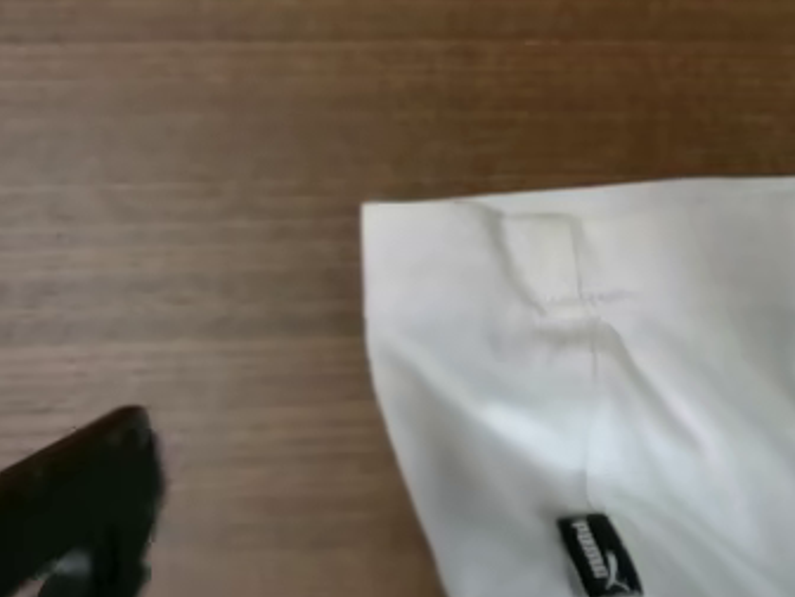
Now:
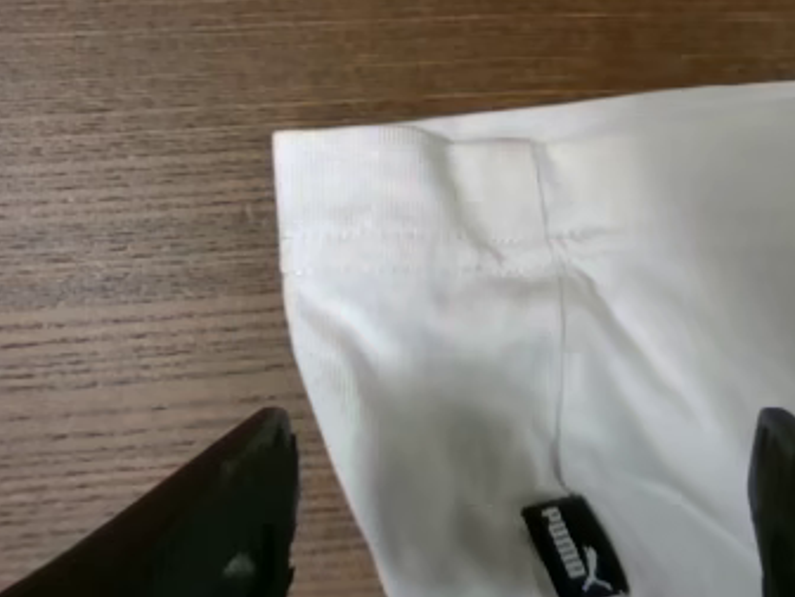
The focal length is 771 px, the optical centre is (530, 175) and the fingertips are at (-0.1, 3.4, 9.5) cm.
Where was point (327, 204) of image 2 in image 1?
[403, 265]
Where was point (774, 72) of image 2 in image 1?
[771, 165]
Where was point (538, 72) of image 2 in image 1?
[576, 160]
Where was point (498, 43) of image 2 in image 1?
[544, 135]
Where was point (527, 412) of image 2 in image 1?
[561, 440]
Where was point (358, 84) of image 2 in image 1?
[430, 165]
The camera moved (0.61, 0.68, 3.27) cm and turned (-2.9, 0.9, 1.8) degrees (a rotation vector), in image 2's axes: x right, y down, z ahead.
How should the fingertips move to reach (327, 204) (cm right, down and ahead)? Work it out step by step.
Match in image 1: (403, 265)
Lens distortion: small
Without the rotation = (403, 265) rotated by (2.9, -0.9, -1.8) degrees = (393, 230)
Shift in x = 393 - 327 = 66 px
Pixels from centre = 393 - 530 = -137 px
Depth = (focal length * move right - pixels from centre * move ahead) / shift = (771 * 0.61 - (-137) * 3.27) / 66 = (470.31 - (-447.99)) / 66 = 918.3 / 66 = 13.9 cm
Right of the camera = (x - centre x) * depth / focal length = (327 - 530) * 13.9 / 771 = -3.7 cm
Down from the camera = (y - centre y) * depth / focal length = (204 - 175) * 13.9 / 771 = 0.5 cm
Offset = (right, down, depth) - fingertips = (-3.7, 0.5, 13.9) - (-0.1, 3.4, 9.5) = (-3.6, -2.9, 4.4) cm
Between the fingers? no
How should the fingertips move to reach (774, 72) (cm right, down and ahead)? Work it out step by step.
Match in image 1: (771, 165)
Lens distortion: small
Without the rotation = (771, 165) rotated by (2.9, -0.9, -1.8) degrees = (757, 119)
Shift in y = 119 - 72 = 47 px
Pixels from centre = 119 - 175 = -56 px
Depth = (focal length * move down - pixels from centre * move ahead) / shift = (771 * 0.68 - (-56) * 3.27) / 47 = (524.28 - (-183.12)) / 47 = 707.4 / 47 = 15.1 cm
Right of the camera = (x - centre x) * depth / focal length = (774 - 530) * 15.1 / 771 = 4.8 cm
Down from the camera = (y - centre y) * depth / focal length = (72 - 175) * 15.1 / 771 = -2.0 cm
Offset = (right, down, depth) - fingertips = (4.8, -2.0, 15.1) - (-0.1, 3.4, 9.5) = (4.9, -5.4, 5.6) cm
Between the fingers? no
